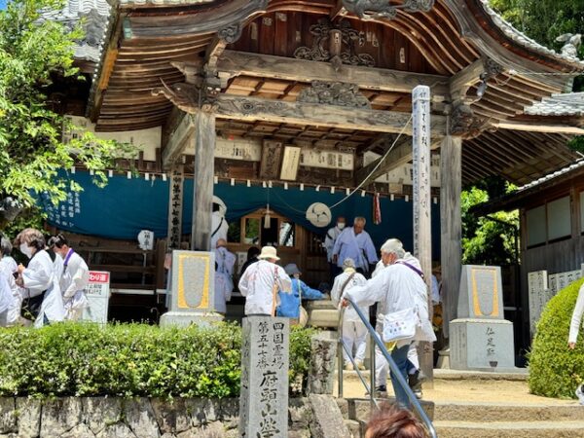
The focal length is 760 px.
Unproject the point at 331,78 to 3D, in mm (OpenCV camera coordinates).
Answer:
(643, -2295, 12484)

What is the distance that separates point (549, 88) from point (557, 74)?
0.30 m

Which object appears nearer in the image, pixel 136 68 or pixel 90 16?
pixel 136 68

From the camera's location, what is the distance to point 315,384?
8.10 meters

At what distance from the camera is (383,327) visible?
8055mm

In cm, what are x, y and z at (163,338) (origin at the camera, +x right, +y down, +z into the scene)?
(-138, 127, 818)

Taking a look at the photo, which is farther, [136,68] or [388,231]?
[388,231]

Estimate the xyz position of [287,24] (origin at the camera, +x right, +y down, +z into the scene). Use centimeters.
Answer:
(-7, -316, 1247)

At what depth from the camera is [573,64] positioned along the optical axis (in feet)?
40.1

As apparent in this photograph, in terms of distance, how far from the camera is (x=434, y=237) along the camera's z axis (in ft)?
57.7

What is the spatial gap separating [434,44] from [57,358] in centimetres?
805

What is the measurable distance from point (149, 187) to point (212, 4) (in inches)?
224

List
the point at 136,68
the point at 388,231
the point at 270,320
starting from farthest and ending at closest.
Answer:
the point at 388,231 > the point at 136,68 > the point at 270,320

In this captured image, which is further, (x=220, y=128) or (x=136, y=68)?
(x=220, y=128)

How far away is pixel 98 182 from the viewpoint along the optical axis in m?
14.3

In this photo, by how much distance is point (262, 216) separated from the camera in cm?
1697

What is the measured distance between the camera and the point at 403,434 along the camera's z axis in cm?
278

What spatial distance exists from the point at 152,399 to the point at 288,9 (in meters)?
6.82

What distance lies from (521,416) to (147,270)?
8.32 meters

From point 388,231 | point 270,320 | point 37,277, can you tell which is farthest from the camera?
point 388,231

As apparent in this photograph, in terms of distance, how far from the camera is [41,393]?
7.69 m

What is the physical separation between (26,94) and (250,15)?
12.3 feet

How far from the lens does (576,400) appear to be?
9375 millimetres
